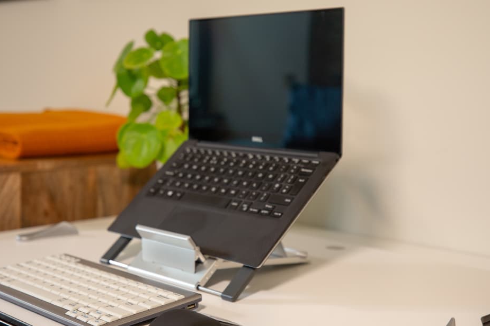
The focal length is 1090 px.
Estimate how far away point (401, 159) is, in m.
1.719
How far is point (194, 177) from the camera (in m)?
1.536
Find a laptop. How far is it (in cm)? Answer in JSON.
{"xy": [249, 134], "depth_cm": 155.0}
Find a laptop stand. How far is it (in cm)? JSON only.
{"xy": [190, 261], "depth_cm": 140.4}
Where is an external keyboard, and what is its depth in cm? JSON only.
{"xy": [82, 292], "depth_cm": 129.1}
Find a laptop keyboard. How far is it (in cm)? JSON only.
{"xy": [233, 179], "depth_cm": 149.4}
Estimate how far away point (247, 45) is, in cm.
153.8
